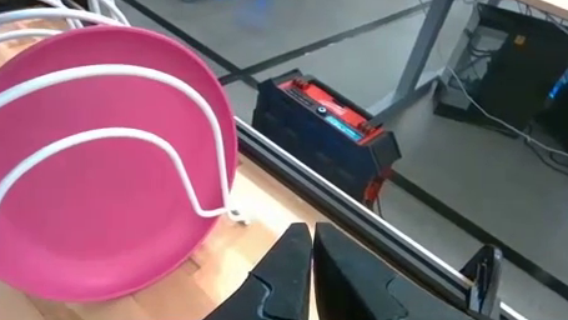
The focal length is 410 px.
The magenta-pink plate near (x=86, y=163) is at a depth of 0.3 meters.
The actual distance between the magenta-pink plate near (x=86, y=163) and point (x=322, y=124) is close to 1.1 meters.
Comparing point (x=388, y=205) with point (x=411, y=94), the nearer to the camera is point (x=388, y=205).
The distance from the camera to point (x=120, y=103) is 0.3 meters.
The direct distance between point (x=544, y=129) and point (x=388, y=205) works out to 1.2 meters.
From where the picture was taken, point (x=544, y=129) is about 2.1 meters away.
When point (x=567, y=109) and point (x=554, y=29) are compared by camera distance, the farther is point (x=567, y=109).
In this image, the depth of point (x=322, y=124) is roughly 1.3 meters.
